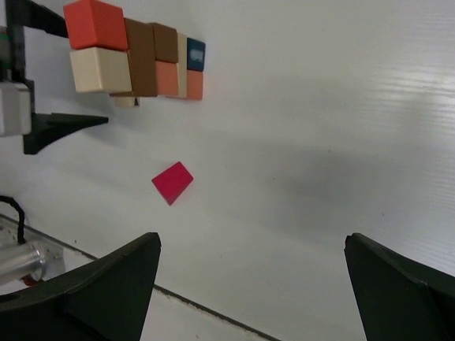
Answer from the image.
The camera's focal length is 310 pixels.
Q: How wide does the red block at (174, 180) measure? A rough figure will do.
A: 42 millimeters.
Q: Estimate how far the red block at (174, 180) lies from the pale wood block at (100, 70) in the physical scene. A rough figure will do.
A: 167 millimeters.
Q: Estimate depth: the orange block at (195, 76). A rough figure will do.
A: 326 millimeters.
